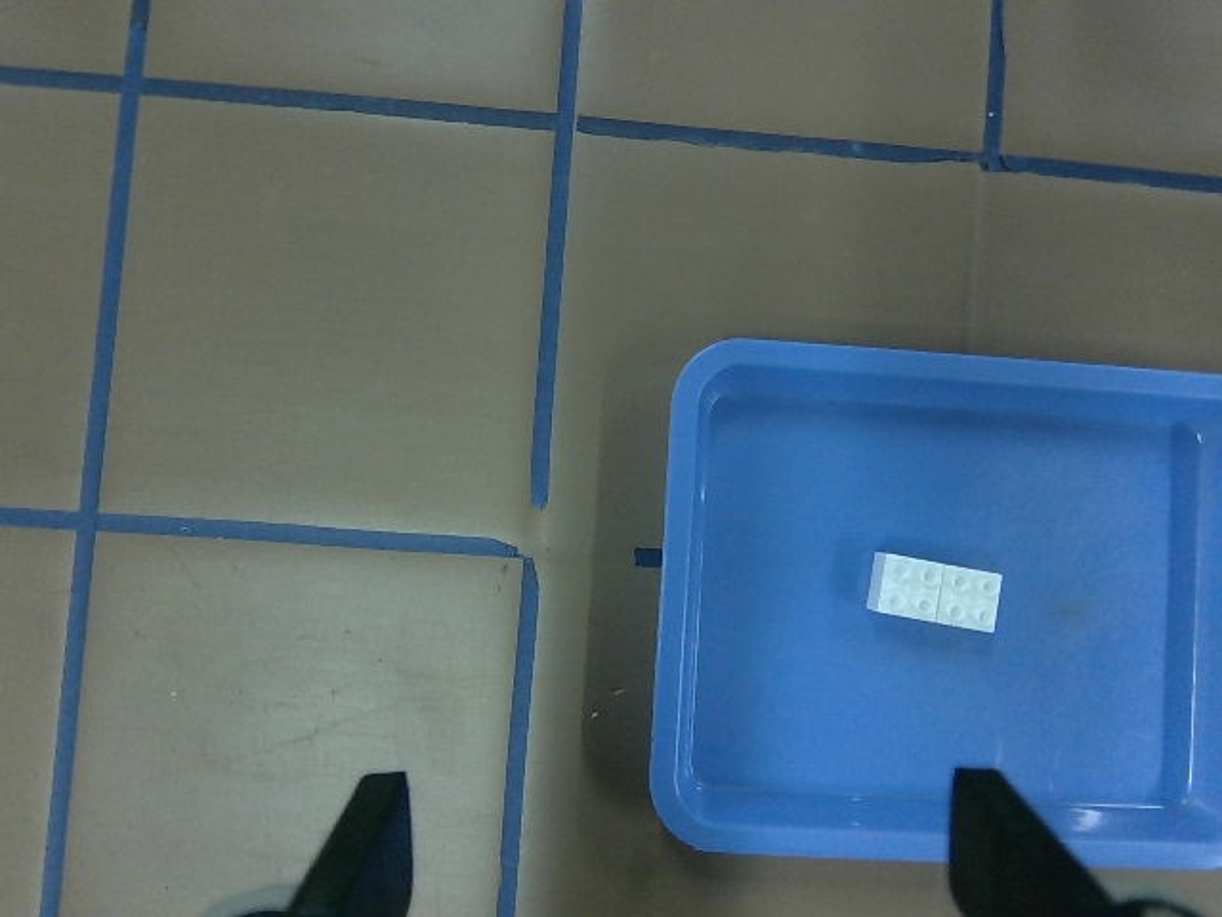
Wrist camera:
Q1. Holding the camera still, in which sideways direction must the white block at (909, 587) be moved to be centred in the image?
A1. Left

Q2. Would the gripper, opening to 2 cm, be too small for the white block at (909, 587)? Return a boolean.
A2. True

Q3. Using the wrist camera's axes, express the position of the white block at (909, 587) relative to the blue tray at (816, 717) as left/right, up/down and forward/back distances.
A3. 4.8 cm right, 7.4 cm up, 1.2 cm back

